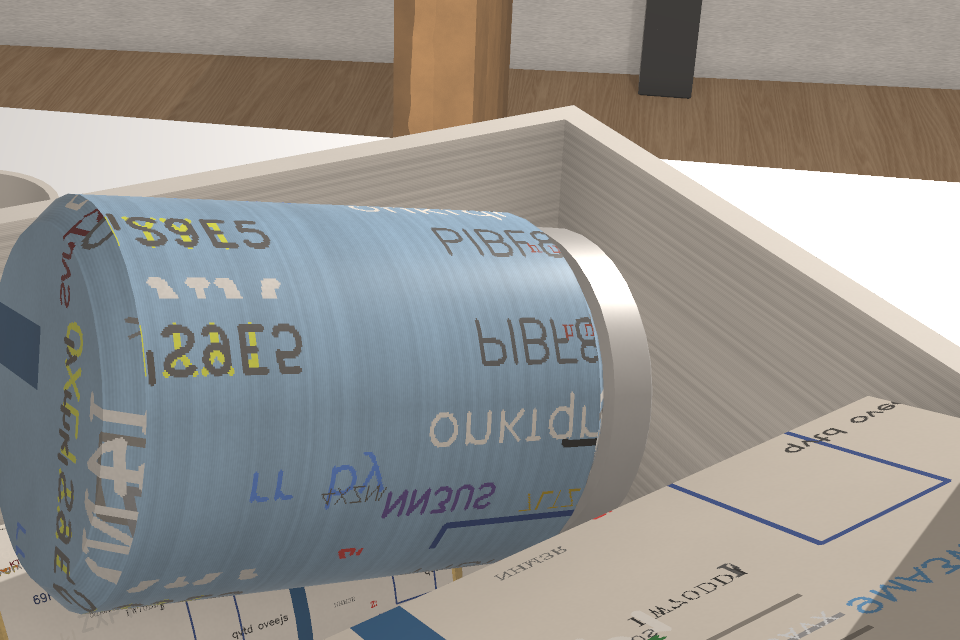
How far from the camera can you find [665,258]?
0.44m

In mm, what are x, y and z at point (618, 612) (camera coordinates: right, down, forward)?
(25, 53, 265)

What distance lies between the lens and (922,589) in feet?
0.81

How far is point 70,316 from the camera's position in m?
0.28

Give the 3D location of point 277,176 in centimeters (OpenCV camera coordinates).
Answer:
(-5.9, -4.2, 42.8)

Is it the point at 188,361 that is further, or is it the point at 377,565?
the point at 377,565

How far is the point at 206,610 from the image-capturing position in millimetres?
357

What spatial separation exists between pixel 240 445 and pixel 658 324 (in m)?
0.20

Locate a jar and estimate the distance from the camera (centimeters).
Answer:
[304,394], 28.4 centimeters

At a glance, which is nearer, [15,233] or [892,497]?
[892,497]

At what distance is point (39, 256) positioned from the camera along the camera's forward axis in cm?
29.7

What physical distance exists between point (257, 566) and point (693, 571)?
0.288 feet

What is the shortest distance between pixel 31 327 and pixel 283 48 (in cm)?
269.3

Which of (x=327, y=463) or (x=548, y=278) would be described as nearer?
(x=327, y=463)

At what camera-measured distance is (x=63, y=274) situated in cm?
28.5

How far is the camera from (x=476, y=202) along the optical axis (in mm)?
469

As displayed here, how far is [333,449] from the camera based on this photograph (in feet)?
0.95

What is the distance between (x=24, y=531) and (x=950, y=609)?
0.610ft
